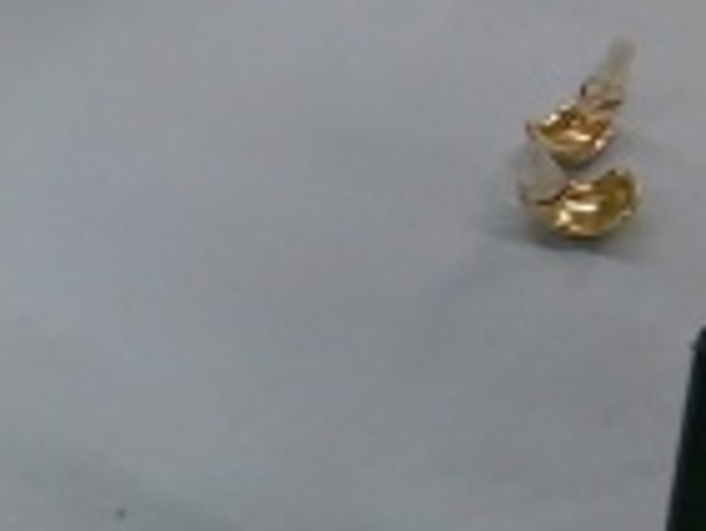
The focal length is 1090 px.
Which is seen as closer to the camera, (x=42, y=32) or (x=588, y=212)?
(x=588, y=212)

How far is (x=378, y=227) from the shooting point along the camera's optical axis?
0.159m

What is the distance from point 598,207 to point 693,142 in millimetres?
22

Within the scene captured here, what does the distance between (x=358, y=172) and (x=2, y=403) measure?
0.062m

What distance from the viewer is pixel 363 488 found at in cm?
13.5

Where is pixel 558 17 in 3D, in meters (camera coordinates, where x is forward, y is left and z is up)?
(0.184, -0.031, 0.039)

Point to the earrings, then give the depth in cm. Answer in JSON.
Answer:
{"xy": [578, 147], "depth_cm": 16.3}

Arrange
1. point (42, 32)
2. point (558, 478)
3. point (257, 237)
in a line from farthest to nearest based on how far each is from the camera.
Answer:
point (42, 32)
point (257, 237)
point (558, 478)

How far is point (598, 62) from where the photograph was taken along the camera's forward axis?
0.177m

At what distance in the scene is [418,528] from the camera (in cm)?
13.2

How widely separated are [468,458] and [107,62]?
9.0 cm

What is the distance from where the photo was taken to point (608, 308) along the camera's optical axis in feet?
0.495

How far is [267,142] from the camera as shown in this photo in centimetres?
16.9

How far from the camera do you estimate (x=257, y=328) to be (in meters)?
0.149

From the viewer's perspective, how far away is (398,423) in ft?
0.461

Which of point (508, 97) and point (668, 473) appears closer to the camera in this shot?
point (668, 473)

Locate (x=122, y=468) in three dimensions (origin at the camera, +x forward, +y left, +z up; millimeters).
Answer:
(136, 30, -26)

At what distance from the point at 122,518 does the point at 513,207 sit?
0.230ft
